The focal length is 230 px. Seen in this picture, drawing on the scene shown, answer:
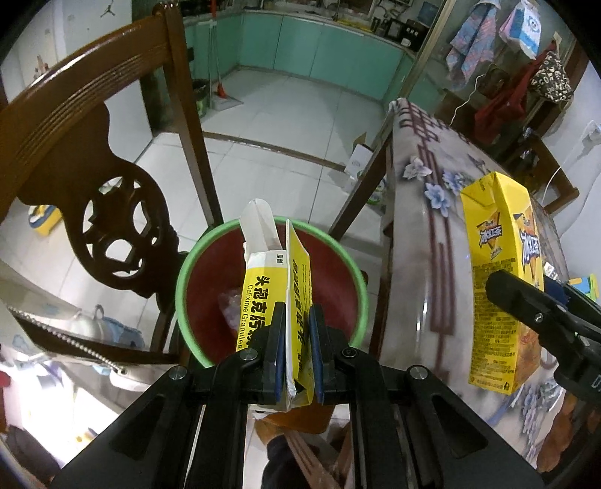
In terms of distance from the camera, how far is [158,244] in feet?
1.053

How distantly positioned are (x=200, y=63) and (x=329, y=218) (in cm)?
160.4

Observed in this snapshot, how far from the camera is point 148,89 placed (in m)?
1.001

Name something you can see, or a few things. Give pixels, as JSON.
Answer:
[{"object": "dark wooden chair", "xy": [94, 158]}]

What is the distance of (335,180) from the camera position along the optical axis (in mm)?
1304

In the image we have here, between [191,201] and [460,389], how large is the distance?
1.228m

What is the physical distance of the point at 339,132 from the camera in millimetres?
1561

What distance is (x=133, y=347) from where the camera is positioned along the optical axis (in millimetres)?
319

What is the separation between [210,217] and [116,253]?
0.729 metres

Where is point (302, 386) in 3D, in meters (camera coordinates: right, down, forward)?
(0.003, 0.063, 0.091)

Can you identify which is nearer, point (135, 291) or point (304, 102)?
point (135, 291)

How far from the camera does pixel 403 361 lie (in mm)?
196

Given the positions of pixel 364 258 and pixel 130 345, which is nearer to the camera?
pixel 130 345

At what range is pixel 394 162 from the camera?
0.379m

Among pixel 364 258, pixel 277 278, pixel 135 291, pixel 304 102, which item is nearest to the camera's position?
pixel 277 278

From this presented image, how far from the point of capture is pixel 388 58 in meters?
1.538

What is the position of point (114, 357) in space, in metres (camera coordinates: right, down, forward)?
(-0.266, 0.161, 0.229)

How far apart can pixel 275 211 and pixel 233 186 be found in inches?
10.61
